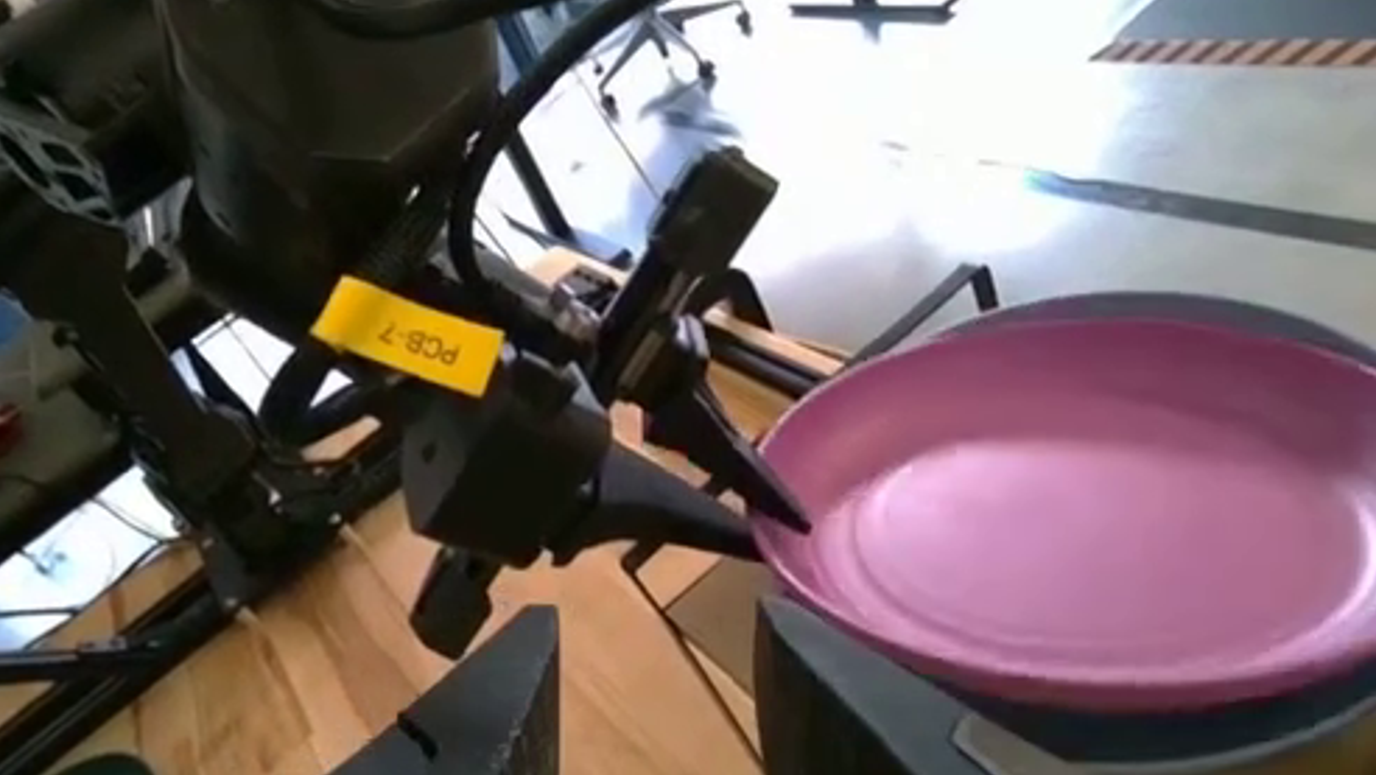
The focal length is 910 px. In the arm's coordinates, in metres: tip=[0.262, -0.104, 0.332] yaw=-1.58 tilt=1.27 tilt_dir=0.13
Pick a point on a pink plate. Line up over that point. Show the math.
Pink plate: pixel (1128, 499)
Spot straight below the gripper: below the image
Offset right in the image ≈ 0.112 m
Offset up in the image ≈ 0.159 m
Image right, in the arm's axes = (cos(yaw), sin(yaw)) = (cos(-1.58), sin(-1.58)) = (-0.009, -1.000)
Image up, in the arm's axes = (-sin(yaw), cos(yaw)) = (1.000, -0.009)
Move = offset right * image right + offset up * image up = 0.112 * (-0.009, -1.000) + 0.159 * (1.000, -0.009) = (0.158, -0.113) m
Goal = tip + move = (0.262, -0.104) + (0.158, -0.113) = (0.420, -0.217) m
Length of the move = sqrt(0.158^2 + (-0.113)^2) = 0.194 m
Lined up before the move (within 0.02 m)? 0.194 >= 0.02, so no
